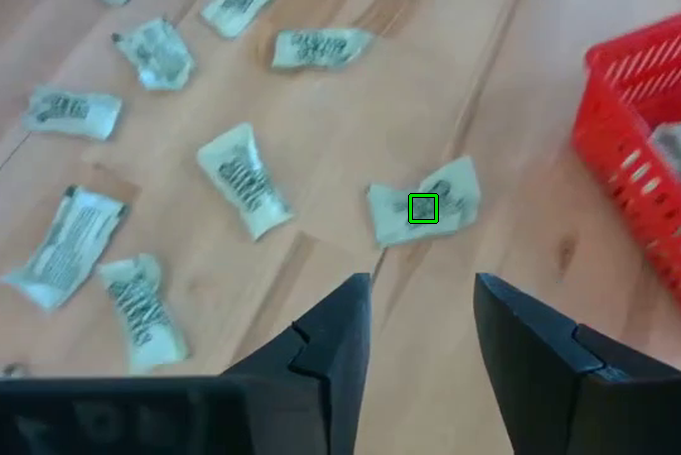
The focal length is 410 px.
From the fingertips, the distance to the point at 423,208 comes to 0.100 meters.
